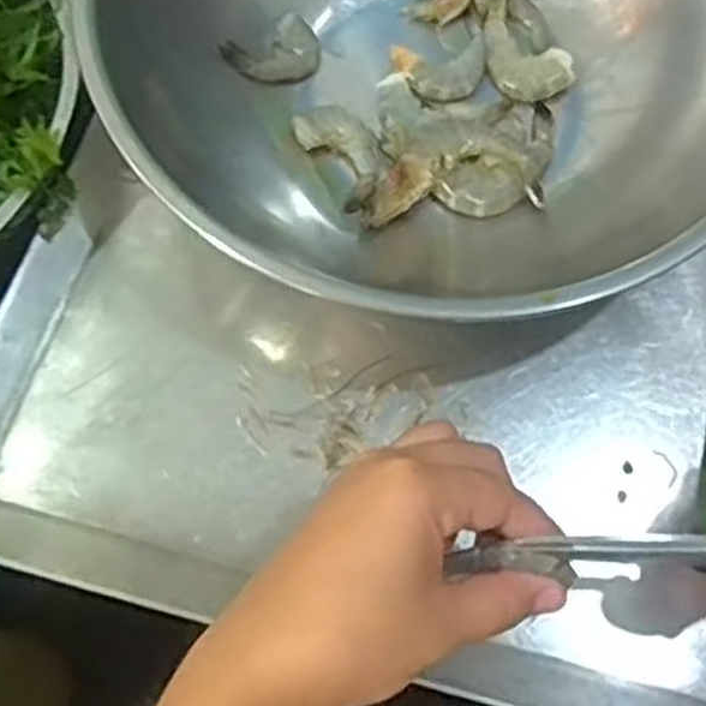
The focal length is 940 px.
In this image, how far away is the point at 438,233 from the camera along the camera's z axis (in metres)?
0.471

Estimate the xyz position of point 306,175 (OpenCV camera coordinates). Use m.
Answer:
(-0.023, -0.089, 0.464)

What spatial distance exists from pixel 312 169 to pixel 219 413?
0.423 ft

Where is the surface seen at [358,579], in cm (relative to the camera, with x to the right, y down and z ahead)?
(0.3, 6.5, 28.5)

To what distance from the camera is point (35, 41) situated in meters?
0.456

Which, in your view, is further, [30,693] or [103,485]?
[30,693]

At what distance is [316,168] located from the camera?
1.547ft

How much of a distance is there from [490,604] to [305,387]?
0.157 metres

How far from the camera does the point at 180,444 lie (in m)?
0.436

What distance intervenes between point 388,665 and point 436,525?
0.041 metres

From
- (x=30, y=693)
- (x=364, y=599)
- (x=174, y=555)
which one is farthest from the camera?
(x=30, y=693)

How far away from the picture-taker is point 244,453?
434 millimetres

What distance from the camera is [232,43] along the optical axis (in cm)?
46.9

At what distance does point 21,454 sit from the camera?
0.439 metres

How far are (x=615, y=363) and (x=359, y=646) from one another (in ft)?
0.701

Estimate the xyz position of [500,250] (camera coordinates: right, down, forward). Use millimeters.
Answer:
(76, -53, 473)

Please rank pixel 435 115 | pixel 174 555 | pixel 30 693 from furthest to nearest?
pixel 30 693 → pixel 435 115 → pixel 174 555

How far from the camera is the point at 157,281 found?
0.453m

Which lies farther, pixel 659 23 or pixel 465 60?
pixel 465 60

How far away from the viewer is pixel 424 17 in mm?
495

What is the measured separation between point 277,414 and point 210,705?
171 mm

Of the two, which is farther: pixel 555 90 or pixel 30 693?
pixel 30 693

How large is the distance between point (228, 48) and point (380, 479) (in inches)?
10.52
